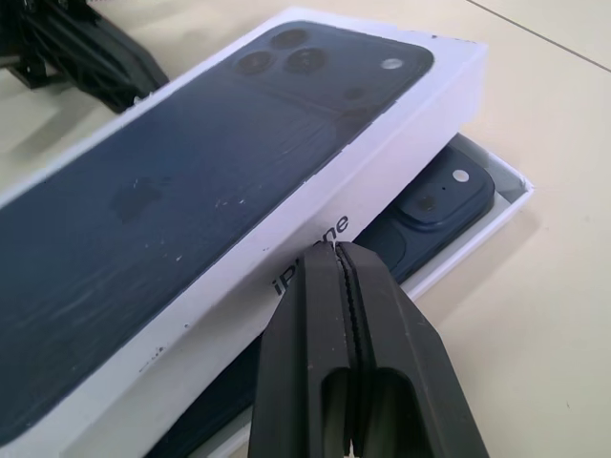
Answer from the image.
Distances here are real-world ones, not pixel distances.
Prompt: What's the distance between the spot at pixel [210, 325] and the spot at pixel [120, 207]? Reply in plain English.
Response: The real-world distance between the spot at pixel [210, 325] and the spot at pixel [120, 207] is approximately 46 millimetres.

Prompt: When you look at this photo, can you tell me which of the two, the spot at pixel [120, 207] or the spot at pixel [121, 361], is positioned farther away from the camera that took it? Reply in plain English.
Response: Ranking the spot at pixel [120, 207] and the spot at pixel [121, 361] by depth, the farther comes out as the spot at pixel [120, 207].

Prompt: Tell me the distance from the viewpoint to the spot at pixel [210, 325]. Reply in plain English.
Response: Along the camera's viewing axis, the spot at pixel [210, 325] is 84 millimetres out.

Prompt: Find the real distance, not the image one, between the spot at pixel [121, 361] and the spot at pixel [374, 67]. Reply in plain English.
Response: distance from the spot at pixel [121, 361] to the spot at pixel [374, 67] is roughly 110 millimetres

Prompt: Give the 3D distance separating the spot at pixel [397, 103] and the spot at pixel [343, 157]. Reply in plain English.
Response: Measured in 3D, the distance from the spot at pixel [397, 103] to the spot at pixel [343, 157] is 25 millimetres.

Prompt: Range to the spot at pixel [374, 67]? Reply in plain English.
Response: The distance between the lens and the spot at pixel [374, 67] is 123 millimetres.

